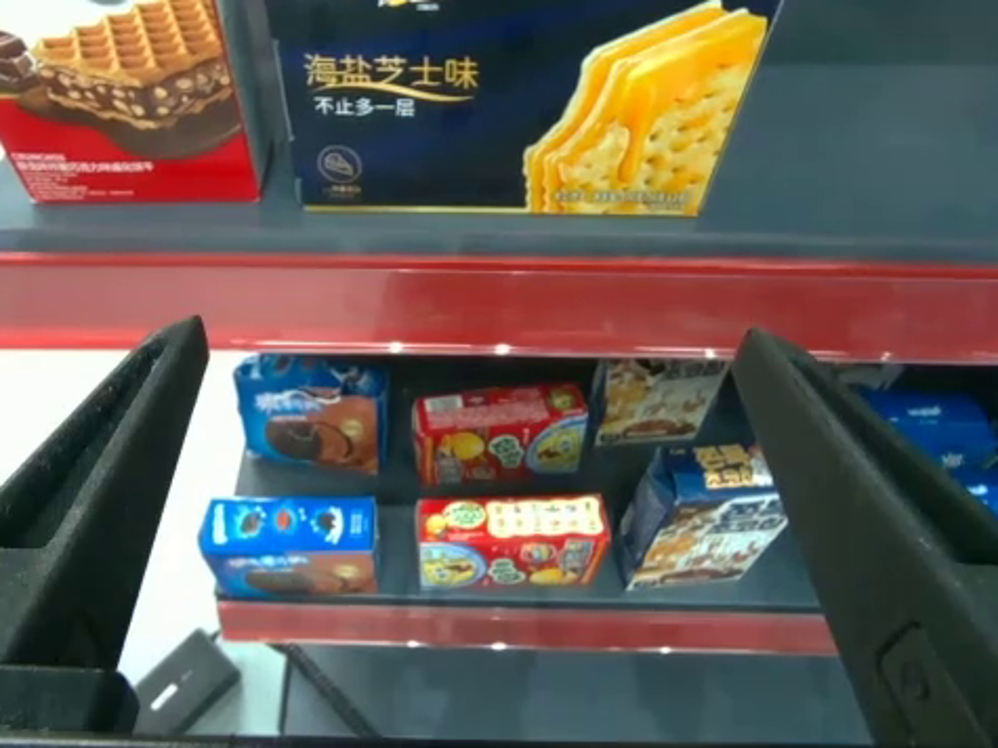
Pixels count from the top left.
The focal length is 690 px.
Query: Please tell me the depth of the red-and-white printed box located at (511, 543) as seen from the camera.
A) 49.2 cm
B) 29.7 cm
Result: A) 49.2 cm
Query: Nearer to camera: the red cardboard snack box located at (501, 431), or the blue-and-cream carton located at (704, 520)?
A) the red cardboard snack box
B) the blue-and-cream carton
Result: B) the blue-and-cream carton
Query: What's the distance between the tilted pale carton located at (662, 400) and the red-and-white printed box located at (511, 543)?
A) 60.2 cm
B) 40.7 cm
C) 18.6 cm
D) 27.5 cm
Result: C) 18.6 cm
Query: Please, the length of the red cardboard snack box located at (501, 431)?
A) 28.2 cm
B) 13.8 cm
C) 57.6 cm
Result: B) 13.8 cm
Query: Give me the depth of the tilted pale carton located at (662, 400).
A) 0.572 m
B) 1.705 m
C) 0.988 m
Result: A) 0.572 m
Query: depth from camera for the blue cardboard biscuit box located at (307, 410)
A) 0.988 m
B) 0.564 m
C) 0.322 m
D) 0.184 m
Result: B) 0.564 m
